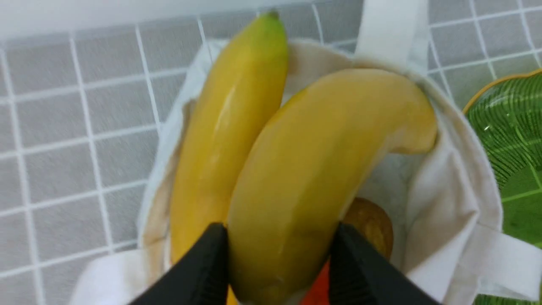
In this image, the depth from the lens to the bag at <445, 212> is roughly 0.225 m.
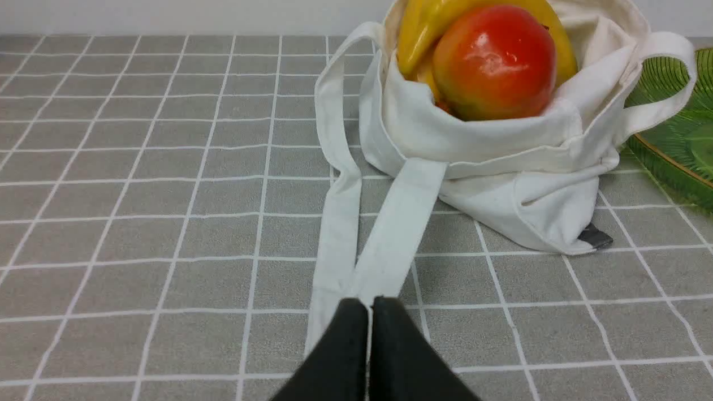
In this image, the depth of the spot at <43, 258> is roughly 0.305 m.
